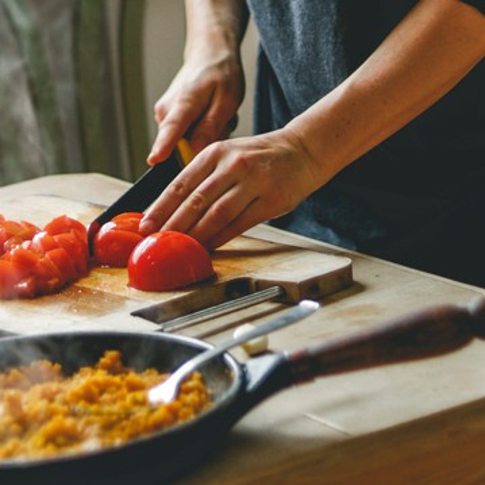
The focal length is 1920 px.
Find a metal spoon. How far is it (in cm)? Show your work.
Position in the image: (196, 361)
Edge pixels: (147, 396), (315, 301)
Apparent span = sqrt((315 - 147)**2 + (396 - 301)**2) = 193 px
Physical span ~ 13.1 cm
Distance from the camera = focal length * physical span / apparent span = 1920 * 13.1 / 193 = 130.3 cm
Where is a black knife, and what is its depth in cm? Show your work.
Position in the image: (142, 191)
Edge pixels: (88, 238), (188, 150)
Apparent span = sqrt((188 - 88)**2 + (238 - 150)**2) = 133 px
Physical span ~ 12.7 cm
Distance from the camera = focal length * physical span / apparent span = 1920 * 12.7 / 133 = 183.3 cm
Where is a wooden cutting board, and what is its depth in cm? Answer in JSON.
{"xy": [72, 300], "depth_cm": 164.2}
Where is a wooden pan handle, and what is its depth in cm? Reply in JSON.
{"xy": [407, 338], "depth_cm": 128.1}
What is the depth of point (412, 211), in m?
1.900
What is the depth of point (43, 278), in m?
1.650
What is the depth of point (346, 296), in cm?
161.4
